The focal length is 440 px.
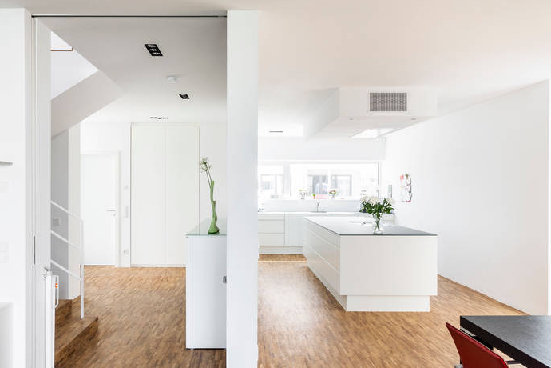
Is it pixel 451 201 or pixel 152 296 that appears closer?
pixel 152 296

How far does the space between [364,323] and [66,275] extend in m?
3.47

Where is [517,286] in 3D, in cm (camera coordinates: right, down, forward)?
(289, 123, 553)

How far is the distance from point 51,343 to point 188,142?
5198mm

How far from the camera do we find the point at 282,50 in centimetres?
387

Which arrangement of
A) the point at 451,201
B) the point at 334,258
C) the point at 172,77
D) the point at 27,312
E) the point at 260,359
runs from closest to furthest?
the point at 27,312, the point at 260,359, the point at 172,77, the point at 334,258, the point at 451,201

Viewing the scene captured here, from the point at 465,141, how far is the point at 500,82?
169 cm

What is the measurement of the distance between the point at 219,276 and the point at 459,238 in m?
4.46

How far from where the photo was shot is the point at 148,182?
776 cm

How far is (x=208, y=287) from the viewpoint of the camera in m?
3.86

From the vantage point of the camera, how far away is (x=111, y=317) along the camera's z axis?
477 cm

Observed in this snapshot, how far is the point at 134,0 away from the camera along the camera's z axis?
2.73 meters

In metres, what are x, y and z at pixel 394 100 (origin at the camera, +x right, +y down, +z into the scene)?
(1.42, -1.01, 5.50)

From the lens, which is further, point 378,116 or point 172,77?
point 378,116

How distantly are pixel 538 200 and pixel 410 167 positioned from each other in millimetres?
3562

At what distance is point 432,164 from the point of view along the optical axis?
25.5 ft

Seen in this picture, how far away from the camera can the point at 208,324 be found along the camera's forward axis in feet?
12.7

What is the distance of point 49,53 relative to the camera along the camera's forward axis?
3174mm

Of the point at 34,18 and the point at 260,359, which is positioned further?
the point at 260,359

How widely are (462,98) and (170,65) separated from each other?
3876 mm

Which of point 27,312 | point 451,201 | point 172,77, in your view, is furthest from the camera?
point 451,201

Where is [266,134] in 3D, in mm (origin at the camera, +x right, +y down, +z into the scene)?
(-218, -1059, 9608)

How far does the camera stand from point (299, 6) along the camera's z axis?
2.92 m
